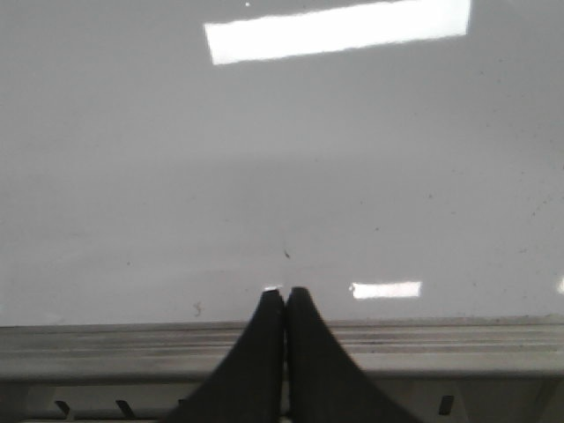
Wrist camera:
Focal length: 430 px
depth reading for point <92, 152> = 18 cm
point <143, 321> camera distance = 17 cm
point <384, 123> depth estimate = 17 cm
measured depth of point <107, 112> = 18 cm
3D dist point <269, 120> to point <310, 241> = 5 cm
point <478, 236> depth value = 16 cm
point <269, 120> z distance from camera = 18 cm
